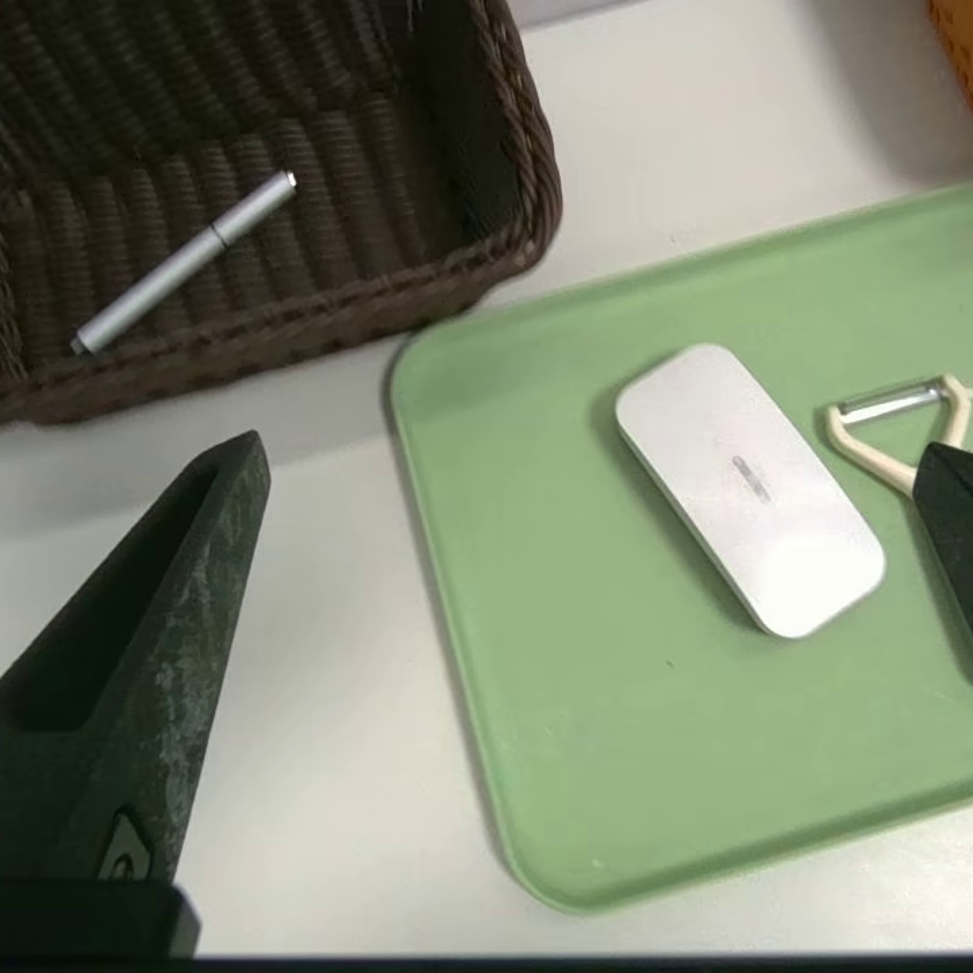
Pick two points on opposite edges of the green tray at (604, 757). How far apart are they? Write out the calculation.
Real size ≈ 27.4 cm
Opposite edges: (801, 227), (964, 804)
Apparent size = √((964 - 801)² + (804 - 227)²) = 600 px
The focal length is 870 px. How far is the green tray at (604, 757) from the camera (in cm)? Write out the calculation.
Distance = focal length × real size / apparent size = 870 × 27.4 / 600 = 39.7 cm
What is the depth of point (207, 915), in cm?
36.4
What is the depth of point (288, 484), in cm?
41.5
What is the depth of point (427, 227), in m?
0.433
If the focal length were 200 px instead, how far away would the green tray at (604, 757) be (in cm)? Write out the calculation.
Distance = focal length × real size / apparent size = 200 × 27.4 / 600 = 9.1 cm
